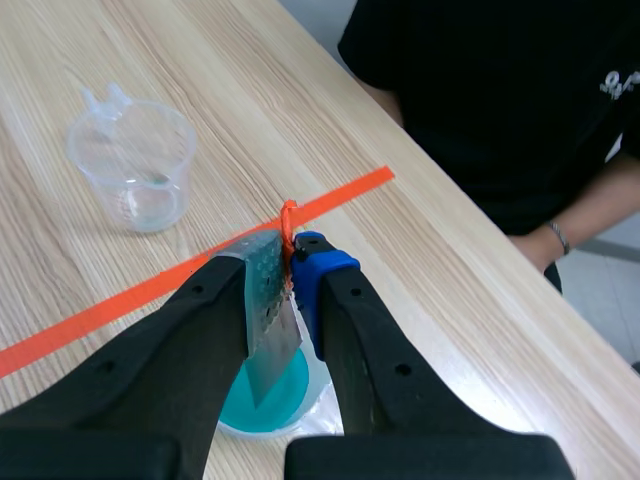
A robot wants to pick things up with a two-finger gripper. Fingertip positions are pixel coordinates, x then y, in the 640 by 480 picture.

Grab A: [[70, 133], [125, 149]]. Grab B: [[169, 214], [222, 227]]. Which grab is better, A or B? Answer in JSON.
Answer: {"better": "A", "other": "finger_hits_object"}

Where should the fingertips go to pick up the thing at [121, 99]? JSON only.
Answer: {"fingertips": [[166, 164], [211, 180]]}

